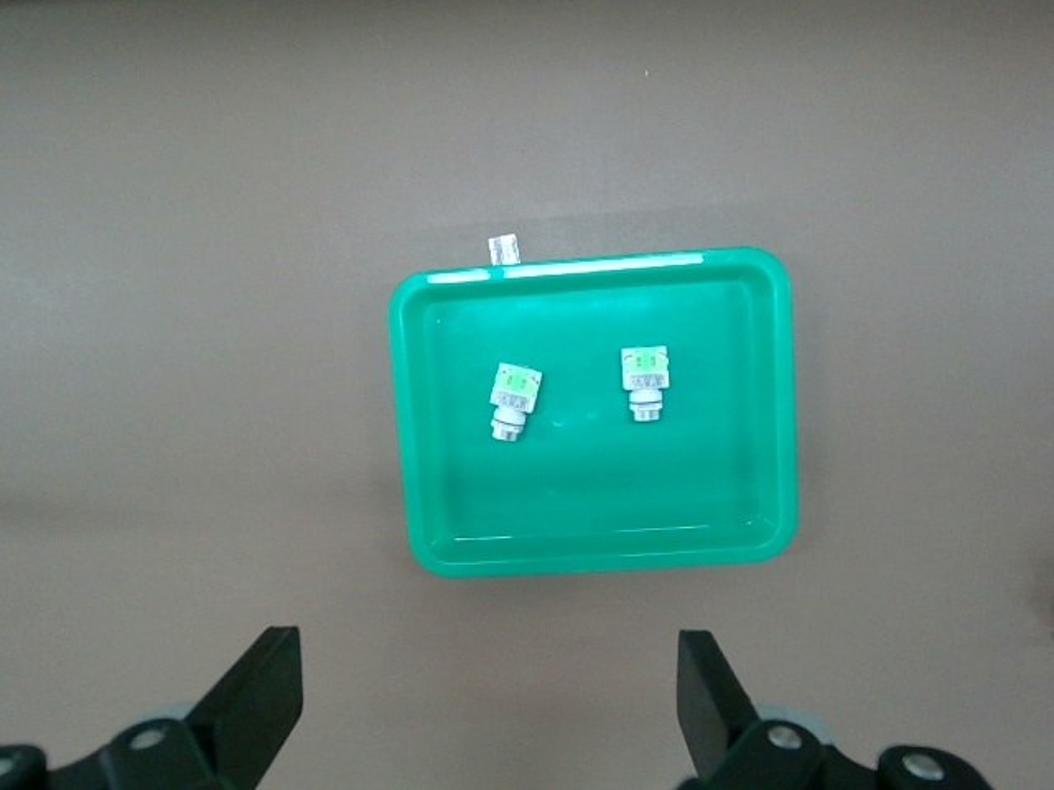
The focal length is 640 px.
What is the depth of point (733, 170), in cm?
52.8
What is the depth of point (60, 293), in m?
0.570
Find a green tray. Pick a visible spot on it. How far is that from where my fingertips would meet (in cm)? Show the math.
Where the fingertips would meet: at (492, 643), depth ~ 16.4 cm
Green tray: at (598, 489), depth ~ 56.5 cm
Forward = object depth - fingertip depth = 56.5 - 16.4 = 40.1 cm
Right of the fingertips ~ 6.9 cm
Down from the fingertips ~ 1.5 cm
Distance = sqrt(forward**2 + right**2 + down**2) = sqrt(40.1**2 + 6.9**2 + 1.5**2) = 40.7 cm
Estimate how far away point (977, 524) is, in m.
0.555
